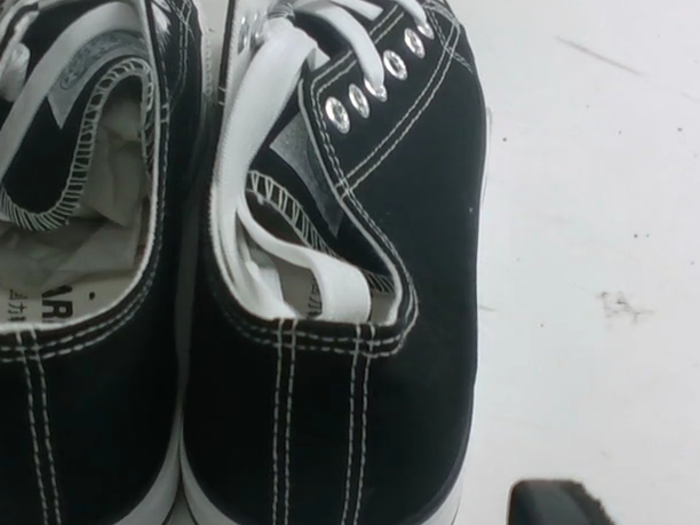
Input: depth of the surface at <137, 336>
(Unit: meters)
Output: About 0.19 m
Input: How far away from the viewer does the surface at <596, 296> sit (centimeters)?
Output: About 33 cm
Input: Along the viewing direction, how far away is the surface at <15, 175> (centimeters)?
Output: About 25 cm
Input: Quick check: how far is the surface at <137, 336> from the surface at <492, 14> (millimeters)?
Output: About 316 mm
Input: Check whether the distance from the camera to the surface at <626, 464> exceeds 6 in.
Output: Yes
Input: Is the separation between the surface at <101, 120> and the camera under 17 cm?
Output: No
